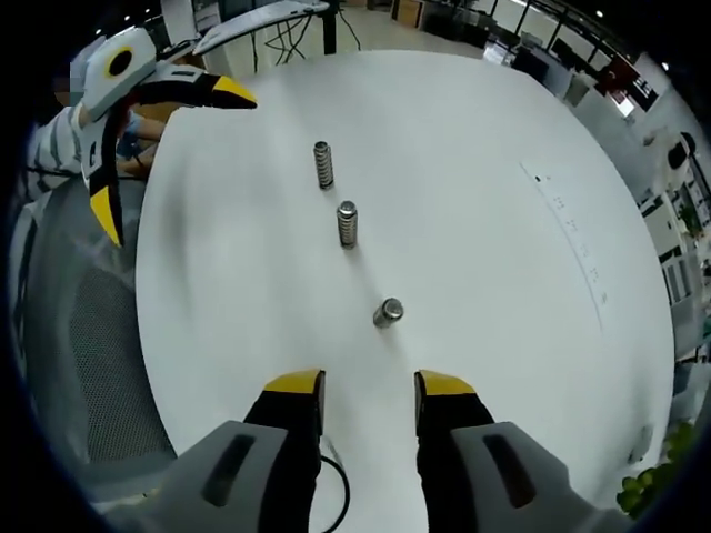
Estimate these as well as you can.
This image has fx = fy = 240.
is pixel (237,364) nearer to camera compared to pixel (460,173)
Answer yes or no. yes
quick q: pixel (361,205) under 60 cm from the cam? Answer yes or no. yes
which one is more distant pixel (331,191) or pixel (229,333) pixel (331,191)
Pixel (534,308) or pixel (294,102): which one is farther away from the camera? pixel (294,102)
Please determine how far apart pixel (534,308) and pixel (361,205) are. roughly 22.2 cm
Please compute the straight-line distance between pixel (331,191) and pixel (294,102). roughly 20.9 cm
